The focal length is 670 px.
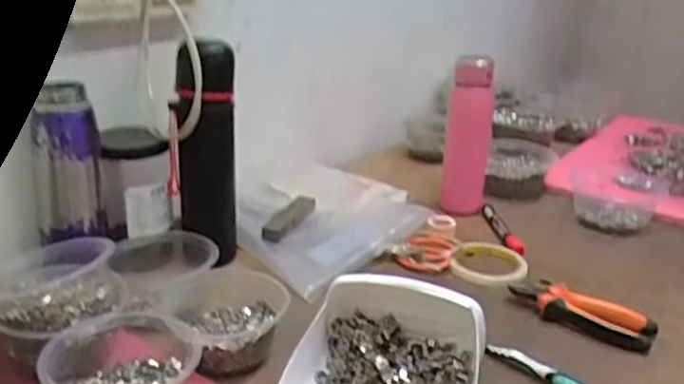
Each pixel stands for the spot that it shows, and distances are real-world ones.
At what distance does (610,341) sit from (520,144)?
49.6cm

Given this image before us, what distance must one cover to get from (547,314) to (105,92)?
55.5 cm

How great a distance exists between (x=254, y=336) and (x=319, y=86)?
543 millimetres

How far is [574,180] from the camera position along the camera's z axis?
1.055 metres

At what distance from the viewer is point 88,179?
0.691m

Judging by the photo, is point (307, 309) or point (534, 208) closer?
point (307, 309)

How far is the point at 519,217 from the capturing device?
3.339 ft

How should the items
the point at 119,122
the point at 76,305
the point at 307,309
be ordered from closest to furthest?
1. the point at 76,305
2. the point at 307,309
3. the point at 119,122

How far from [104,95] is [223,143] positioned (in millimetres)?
156

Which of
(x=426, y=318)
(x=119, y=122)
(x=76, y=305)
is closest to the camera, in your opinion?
(x=76, y=305)

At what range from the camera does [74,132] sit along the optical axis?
0.670m

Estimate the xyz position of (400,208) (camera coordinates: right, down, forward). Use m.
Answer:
(0.079, 0.022, 0.901)

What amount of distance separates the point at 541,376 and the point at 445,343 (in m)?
0.093

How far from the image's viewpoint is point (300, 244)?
2.746 feet

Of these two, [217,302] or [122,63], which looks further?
[122,63]

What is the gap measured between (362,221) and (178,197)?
0.246 metres

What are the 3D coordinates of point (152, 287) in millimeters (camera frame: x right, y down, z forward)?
(-204, 103, 720)

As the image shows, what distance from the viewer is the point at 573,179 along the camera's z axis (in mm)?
1056

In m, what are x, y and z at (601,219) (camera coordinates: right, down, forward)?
(0.373, 0.039, 0.961)

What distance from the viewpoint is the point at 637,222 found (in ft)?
3.097

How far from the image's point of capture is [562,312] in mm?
705

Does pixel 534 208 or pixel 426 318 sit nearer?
pixel 426 318

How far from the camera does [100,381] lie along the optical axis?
21.35 inches
